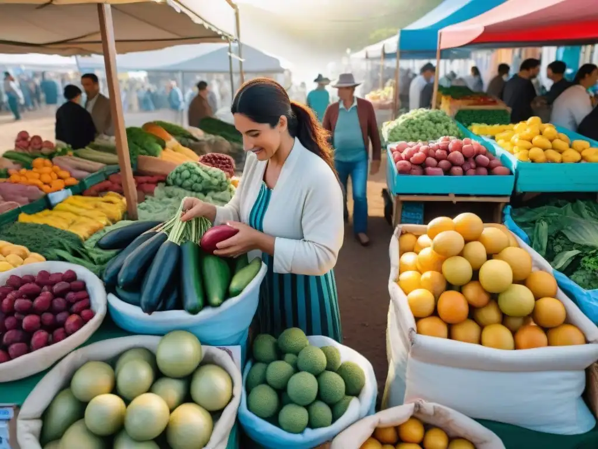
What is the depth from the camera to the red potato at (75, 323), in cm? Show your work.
Opposite edges: (65, 330), (81, 317)
True span across the line of sight ≈ 7.6 cm
Span in the image = √((81 − 65)² + (330 − 317)²) = 21 px
Focal length ≈ 440 px
Distance from the camera = focal length × true span ÷ span in the image = 440 × 7.6 ÷ 21 = 159.2 cm
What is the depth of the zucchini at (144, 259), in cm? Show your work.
Opposite edges: (160, 232), (120, 287)
True span across the line of sight ≈ 26.3 cm
Span in the image = √((160 − 120)² + (287 − 232)²) = 68 px
Distance from the camera = focal length × true span ÷ span in the image = 440 × 26.3 ÷ 68 = 170.2 cm
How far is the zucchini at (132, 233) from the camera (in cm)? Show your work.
Opposite edges: (97, 245), (161, 223)
True span across the line of sight ≈ 31.9 cm
Span in the image = √((161 − 97)² + (245 − 223)²) = 68 px
Distance from the camera = focal length × true span ÷ span in the image = 440 × 31.9 ÷ 68 = 206.4 cm
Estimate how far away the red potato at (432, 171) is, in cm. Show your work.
Opposite edges: (424, 171), (443, 171)
True span across the line of sight ≈ 18.2 cm
Span in the image = 443 − 424 = 19 px
Distance from the camera = focal length × true span ÷ span in the image = 440 × 18.2 ÷ 19 = 421.5 cm
